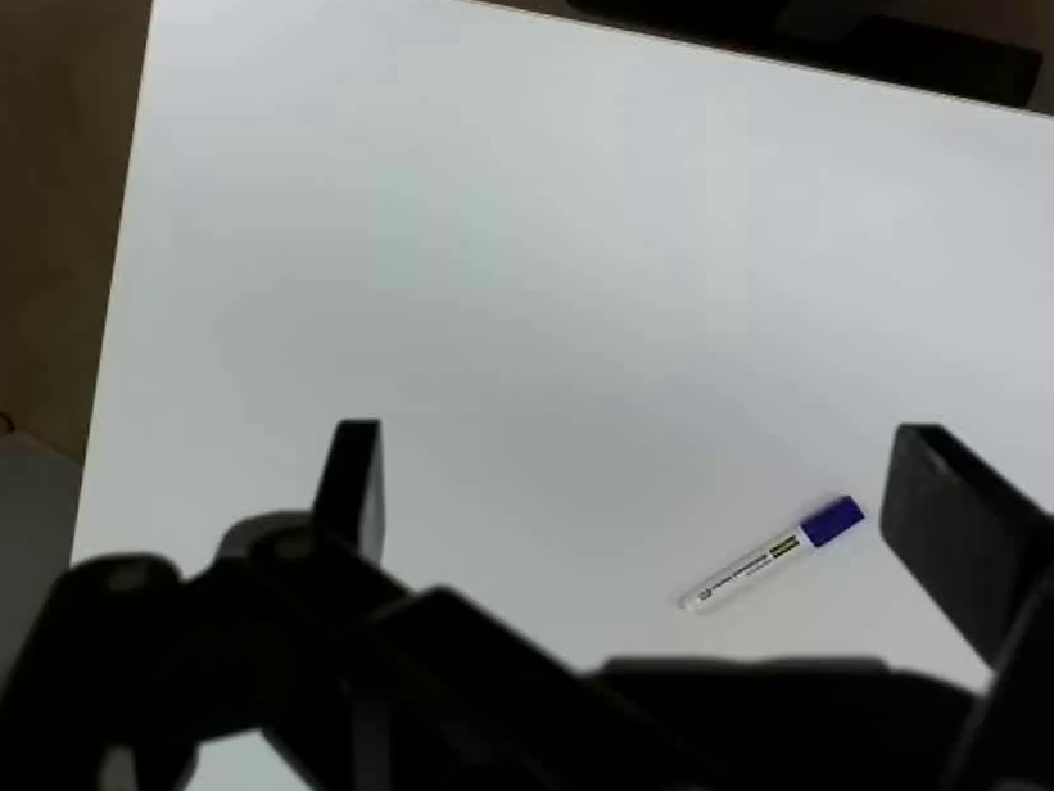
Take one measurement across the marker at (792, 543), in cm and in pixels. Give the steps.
Real size ≈ 13.5 cm
Opposite edges: (684, 608), (858, 505)
Size in pixels = sqrt((858 - 684)^2 + (608 - 505)^2) = 202 px
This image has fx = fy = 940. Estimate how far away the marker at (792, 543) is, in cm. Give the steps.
Depth = focal length * real size / size in pixels = 940 * 13.5 / 202 = 62.8 cm
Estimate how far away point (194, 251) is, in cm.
67.3
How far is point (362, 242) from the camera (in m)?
0.648
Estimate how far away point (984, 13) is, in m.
1.280
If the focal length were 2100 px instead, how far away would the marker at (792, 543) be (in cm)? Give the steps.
Depth = focal length * real size / size in pixels = 2100 * 13.5 / 202 = 140.3 cm
